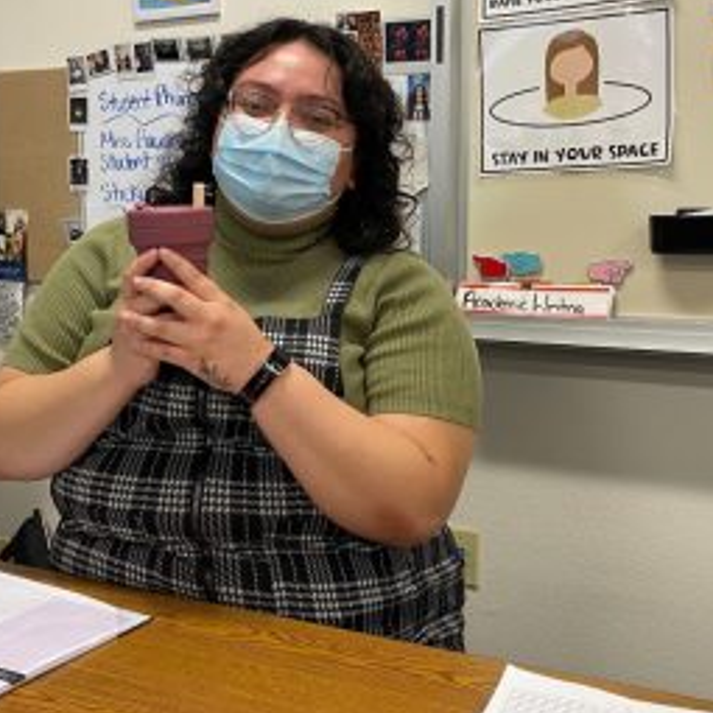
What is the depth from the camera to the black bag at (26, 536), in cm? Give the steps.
Opposite edges: (38, 508), (38, 569)
Actual size parallel to the image plane ≈ 9.0 cm
Size in the image = 569 - 508 = 61 px
Focal length ≈ 980 px
Distance = focal length × actual size / size in the image = 980 × 9.0 / 61 = 144.6 cm
